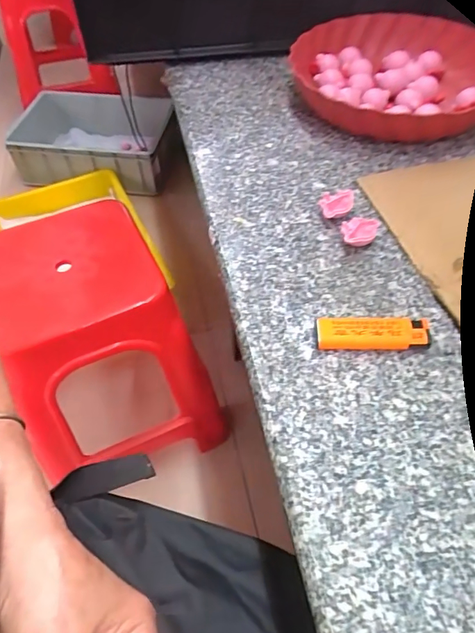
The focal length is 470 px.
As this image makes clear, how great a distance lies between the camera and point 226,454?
1.00 meters

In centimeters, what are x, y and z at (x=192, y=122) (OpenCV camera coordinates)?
(-5.0, -21.7, 52.0)

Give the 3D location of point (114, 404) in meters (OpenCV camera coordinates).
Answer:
(-0.293, 0.209, 1.106)

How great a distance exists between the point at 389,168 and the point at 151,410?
82.9 centimetres

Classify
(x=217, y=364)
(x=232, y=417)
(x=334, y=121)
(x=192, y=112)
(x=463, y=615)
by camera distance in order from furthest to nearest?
(x=217, y=364), (x=232, y=417), (x=192, y=112), (x=334, y=121), (x=463, y=615)

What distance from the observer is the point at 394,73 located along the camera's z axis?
0.52 metres

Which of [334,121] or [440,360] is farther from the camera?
[334,121]

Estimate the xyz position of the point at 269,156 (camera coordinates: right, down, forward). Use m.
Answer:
(0.032, -0.165, 0.478)

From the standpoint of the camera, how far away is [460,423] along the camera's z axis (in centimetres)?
29.7

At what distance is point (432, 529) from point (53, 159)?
1.57 meters

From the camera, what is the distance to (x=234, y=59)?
23.41 inches

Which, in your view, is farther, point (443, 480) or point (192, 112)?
point (192, 112)

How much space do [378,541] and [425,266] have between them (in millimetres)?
216

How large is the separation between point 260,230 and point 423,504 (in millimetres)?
249

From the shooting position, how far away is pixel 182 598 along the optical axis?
33.0cm

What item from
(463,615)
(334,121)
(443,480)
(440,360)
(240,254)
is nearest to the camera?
(463,615)

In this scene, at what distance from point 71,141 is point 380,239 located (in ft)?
5.45

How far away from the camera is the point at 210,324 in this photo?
1240 mm

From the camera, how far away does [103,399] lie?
43.31 inches

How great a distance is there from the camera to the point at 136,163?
1442 millimetres

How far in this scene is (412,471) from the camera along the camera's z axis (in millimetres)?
280

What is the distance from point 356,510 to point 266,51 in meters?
0.56

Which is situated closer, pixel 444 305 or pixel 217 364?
pixel 444 305
